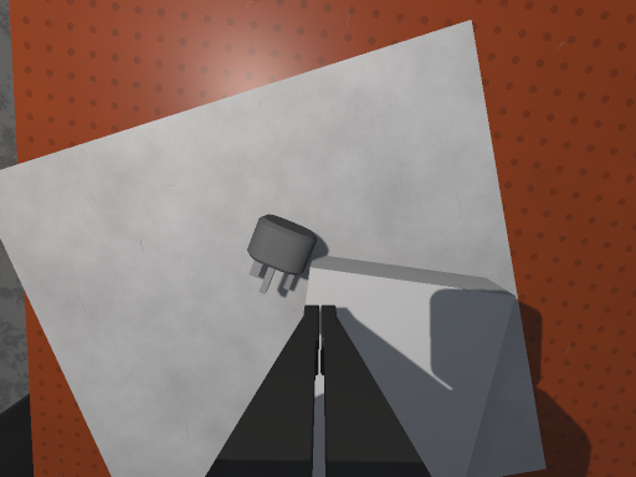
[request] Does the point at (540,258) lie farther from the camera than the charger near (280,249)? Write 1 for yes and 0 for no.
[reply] 1
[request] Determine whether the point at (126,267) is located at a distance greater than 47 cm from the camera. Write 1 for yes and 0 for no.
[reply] 0
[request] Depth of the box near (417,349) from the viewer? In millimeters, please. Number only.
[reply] 171
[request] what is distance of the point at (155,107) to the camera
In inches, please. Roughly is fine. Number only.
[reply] 7
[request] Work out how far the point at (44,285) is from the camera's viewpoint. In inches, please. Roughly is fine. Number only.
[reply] 8
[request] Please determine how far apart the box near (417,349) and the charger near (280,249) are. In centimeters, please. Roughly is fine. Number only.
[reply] 10
